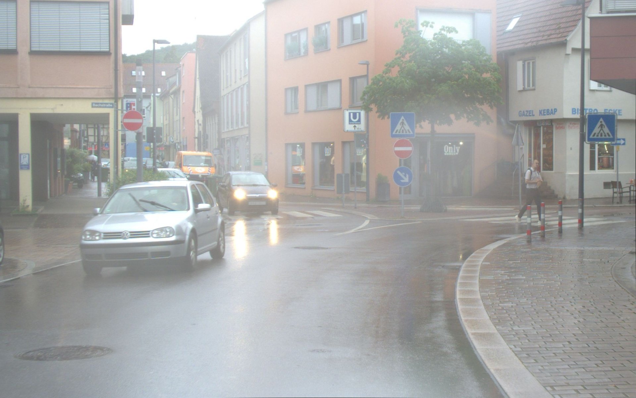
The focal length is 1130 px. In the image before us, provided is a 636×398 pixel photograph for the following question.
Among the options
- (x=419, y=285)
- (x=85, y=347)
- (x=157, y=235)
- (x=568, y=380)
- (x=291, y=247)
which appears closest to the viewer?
(x=568, y=380)

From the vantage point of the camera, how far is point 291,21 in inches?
2368

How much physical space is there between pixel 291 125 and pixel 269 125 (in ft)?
21.6

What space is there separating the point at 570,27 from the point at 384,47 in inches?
316

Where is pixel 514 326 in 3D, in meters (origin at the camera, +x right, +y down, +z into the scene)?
(2.01, 1.32, 11.48)

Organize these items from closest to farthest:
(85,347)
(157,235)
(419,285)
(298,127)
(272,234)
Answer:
(85,347) < (157,235) < (419,285) < (272,234) < (298,127)

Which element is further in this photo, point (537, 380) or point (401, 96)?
point (401, 96)

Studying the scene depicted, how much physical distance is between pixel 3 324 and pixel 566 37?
1568 inches

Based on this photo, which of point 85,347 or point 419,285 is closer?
point 85,347

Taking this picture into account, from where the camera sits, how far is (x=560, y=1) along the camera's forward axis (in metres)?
51.3

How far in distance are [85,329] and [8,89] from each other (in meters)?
24.3

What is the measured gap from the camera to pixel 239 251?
860 inches

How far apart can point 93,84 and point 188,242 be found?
60.0ft

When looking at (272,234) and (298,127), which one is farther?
(298,127)

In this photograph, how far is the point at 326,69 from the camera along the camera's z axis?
5534 cm

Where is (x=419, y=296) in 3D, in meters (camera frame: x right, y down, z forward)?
(3.05, 2.96, 33.34)

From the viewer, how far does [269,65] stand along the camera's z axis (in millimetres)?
66653

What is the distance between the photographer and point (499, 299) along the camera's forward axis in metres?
13.9

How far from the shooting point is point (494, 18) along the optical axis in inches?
1996

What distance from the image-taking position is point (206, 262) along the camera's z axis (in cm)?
1790

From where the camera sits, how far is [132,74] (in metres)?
34.7

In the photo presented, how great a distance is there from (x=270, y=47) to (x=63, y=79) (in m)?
33.1

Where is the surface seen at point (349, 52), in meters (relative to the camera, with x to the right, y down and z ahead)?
(1.57, -6.58, 52.77)
